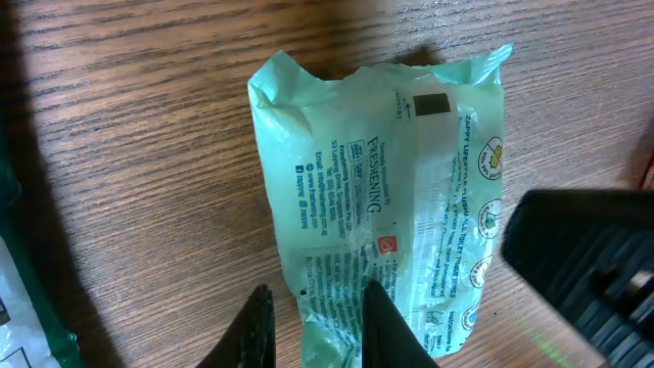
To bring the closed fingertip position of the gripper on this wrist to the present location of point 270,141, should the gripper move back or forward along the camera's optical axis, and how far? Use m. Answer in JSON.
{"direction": "back", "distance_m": 0.025}

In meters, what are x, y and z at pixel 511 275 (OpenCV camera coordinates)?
(0.101, 0.049, 0.180)

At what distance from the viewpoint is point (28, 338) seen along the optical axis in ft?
0.25

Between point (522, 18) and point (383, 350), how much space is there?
0.387ft

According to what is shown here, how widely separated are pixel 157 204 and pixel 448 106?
0.08 metres

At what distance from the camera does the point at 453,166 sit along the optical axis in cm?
8.8

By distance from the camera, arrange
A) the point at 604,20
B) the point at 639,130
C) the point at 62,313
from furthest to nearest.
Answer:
the point at 639,130
the point at 604,20
the point at 62,313

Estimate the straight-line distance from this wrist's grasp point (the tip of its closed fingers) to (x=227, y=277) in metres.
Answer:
0.04

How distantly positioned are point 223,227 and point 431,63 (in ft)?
0.28

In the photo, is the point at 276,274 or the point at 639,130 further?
the point at 639,130

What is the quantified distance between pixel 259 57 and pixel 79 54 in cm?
3.9

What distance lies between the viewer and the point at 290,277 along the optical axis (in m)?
0.09

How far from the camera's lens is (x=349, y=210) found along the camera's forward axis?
80 millimetres

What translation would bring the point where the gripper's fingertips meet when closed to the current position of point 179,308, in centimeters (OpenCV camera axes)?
(-4.7, 0.6, 1.1)

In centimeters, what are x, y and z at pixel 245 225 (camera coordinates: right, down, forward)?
(-2.6, 1.3, 10.4)

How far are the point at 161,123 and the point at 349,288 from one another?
0.213 ft

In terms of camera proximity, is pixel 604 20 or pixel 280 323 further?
pixel 604 20

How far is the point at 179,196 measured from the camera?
0.09 metres

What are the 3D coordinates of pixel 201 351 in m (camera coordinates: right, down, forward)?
(-0.045, 0.059, 0.118)

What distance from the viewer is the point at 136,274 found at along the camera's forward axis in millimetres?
97

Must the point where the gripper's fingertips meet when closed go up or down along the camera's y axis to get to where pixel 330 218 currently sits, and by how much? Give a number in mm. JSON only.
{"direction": "up", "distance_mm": 26}

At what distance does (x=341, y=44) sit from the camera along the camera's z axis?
3.66 inches

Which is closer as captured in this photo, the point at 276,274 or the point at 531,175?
the point at 276,274

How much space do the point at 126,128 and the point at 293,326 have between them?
3.40 inches

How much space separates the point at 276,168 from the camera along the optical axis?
7.3cm

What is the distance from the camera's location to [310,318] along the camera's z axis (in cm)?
9.1

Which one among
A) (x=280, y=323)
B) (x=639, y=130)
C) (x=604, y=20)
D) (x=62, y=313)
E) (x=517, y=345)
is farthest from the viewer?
(x=517, y=345)
